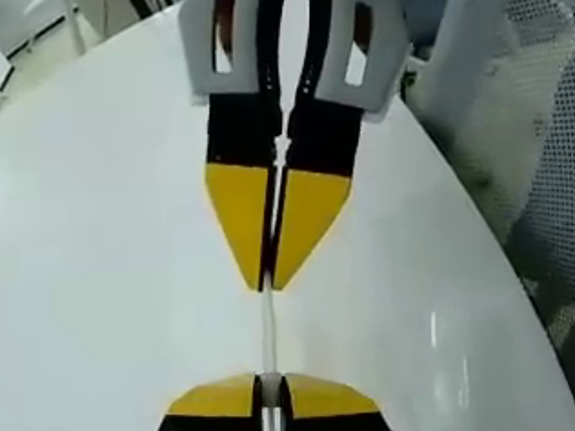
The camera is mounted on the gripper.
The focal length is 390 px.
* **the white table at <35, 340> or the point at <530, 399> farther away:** The white table at <35, 340>.
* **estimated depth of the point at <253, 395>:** 98 millimetres.
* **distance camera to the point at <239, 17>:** 111 millimetres.
